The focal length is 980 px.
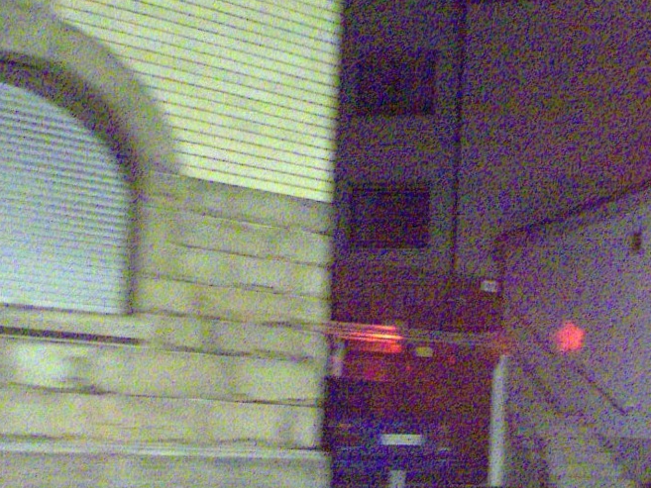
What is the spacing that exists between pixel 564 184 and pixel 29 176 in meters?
14.3

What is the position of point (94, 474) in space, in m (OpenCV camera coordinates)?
(-1.49, 1.42, 6.13)

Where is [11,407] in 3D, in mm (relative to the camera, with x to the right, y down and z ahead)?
(-1957, 975, 5953)

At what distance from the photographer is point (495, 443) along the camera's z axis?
15.3 m

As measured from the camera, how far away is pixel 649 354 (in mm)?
13630

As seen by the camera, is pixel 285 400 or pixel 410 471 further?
pixel 410 471

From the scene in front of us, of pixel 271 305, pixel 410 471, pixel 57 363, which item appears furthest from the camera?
pixel 410 471

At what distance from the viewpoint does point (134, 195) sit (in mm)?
6627

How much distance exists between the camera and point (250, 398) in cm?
689

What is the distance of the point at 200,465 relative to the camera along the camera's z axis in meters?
6.53

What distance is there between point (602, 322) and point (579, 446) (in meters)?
1.87

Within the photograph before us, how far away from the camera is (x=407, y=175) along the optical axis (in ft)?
67.7

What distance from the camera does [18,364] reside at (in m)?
6.02

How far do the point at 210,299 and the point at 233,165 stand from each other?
0.92 metres

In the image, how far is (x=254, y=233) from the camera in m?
7.00

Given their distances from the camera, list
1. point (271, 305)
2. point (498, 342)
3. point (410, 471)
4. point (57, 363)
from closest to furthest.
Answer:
1. point (57, 363)
2. point (271, 305)
3. point (410, 471)
4. point (498, 342)

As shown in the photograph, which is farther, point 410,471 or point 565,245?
point 565,245

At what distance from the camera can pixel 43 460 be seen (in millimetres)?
5981

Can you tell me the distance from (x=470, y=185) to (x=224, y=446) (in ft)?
44.6

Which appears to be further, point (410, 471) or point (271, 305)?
point (410, 471)

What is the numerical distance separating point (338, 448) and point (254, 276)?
2910 mm

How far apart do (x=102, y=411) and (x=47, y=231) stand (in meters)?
1.20

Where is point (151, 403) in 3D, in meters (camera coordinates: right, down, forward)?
(-1.17, 1.02, 6.45)
